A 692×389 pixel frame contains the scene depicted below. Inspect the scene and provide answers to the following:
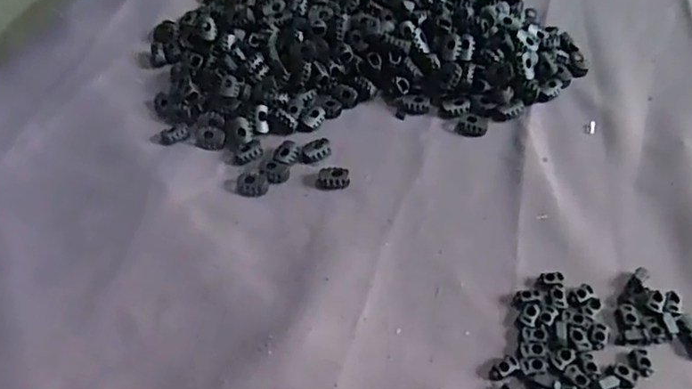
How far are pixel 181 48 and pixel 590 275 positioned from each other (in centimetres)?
38.3

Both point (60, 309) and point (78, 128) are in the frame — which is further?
point (78, 128)

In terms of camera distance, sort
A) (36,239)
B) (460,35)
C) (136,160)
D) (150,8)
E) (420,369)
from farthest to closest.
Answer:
(150,8) > (460,35) > (136,160) > (36,239) > (420,369)

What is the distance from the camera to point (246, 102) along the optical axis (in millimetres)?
478

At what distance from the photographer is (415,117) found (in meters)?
0.484

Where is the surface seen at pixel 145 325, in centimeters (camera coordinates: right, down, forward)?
(-12.1, 7.9, 36.7)

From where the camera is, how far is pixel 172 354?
1.161ft

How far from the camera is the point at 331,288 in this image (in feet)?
1.235

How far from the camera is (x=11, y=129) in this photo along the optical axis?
47.3 cm

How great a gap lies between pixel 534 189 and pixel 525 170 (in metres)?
0.017

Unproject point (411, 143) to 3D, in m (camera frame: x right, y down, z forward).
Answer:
(0.050, -0.039, 0.465)

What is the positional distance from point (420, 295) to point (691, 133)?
25.0 centimetres

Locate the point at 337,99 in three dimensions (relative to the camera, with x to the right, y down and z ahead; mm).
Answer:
(-6, -77, 489)

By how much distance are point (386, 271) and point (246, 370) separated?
10.6 centimetres

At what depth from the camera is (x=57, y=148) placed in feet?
1.520

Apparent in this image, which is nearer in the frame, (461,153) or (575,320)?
(575,320)

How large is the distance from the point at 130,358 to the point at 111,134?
0.636 ft

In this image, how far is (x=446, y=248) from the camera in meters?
0.402

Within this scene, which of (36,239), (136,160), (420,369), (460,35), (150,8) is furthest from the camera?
(150,8)

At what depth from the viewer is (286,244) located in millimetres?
406

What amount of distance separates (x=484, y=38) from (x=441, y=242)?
0.625 ft

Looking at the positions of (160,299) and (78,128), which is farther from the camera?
(78,128)

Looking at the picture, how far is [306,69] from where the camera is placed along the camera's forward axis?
491mm
